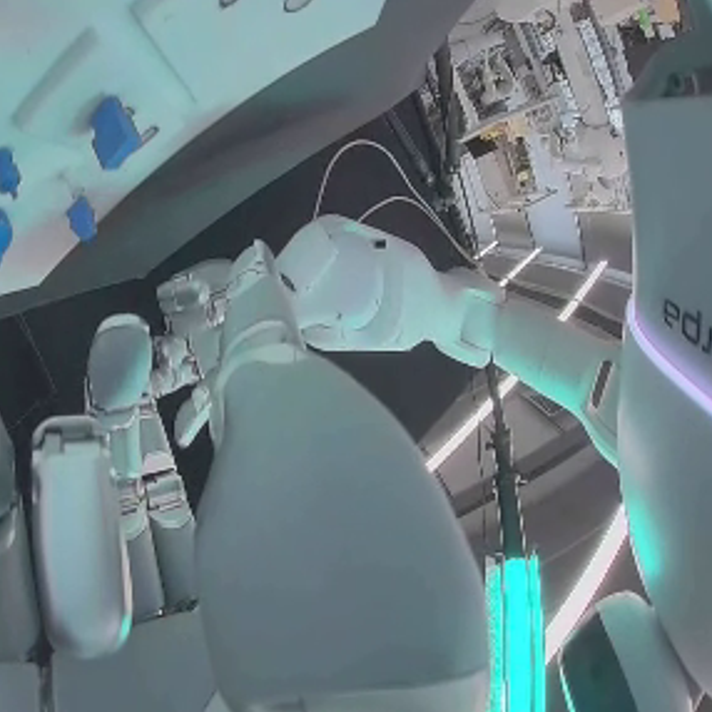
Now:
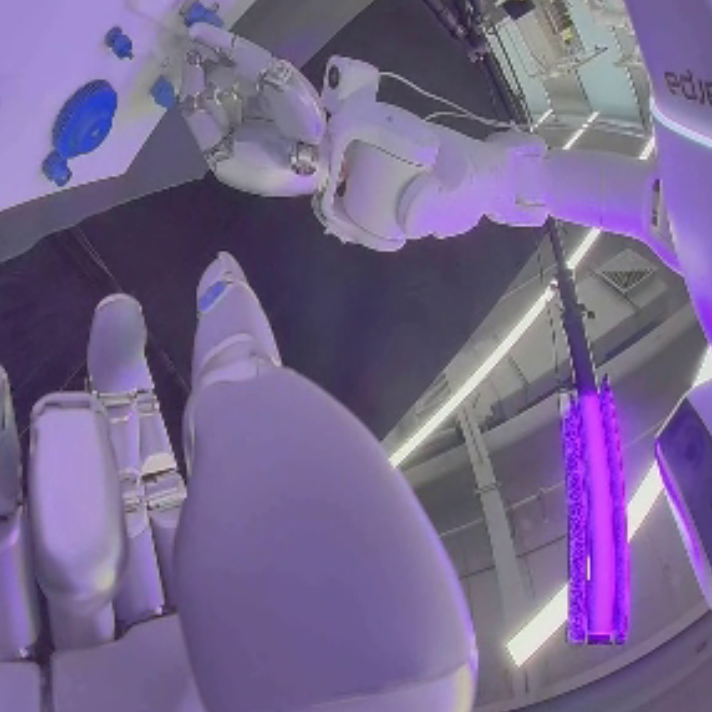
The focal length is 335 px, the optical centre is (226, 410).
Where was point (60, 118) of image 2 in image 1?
out of view
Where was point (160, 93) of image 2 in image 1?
[73, 219]
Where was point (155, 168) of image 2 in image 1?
[80, 274]
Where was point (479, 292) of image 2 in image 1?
[412, 421]
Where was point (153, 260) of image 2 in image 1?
[83, 344]
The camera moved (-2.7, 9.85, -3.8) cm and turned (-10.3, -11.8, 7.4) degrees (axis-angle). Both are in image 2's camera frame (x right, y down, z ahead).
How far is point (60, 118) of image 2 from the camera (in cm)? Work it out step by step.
Match in image 1: out of view, so can't triangulate
Depth: about 19.9 cm
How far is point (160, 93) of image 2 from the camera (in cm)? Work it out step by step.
Match in image 1: (73, 219)
Lens distortion: too large to triangulate
Depth: about 27.1 cm
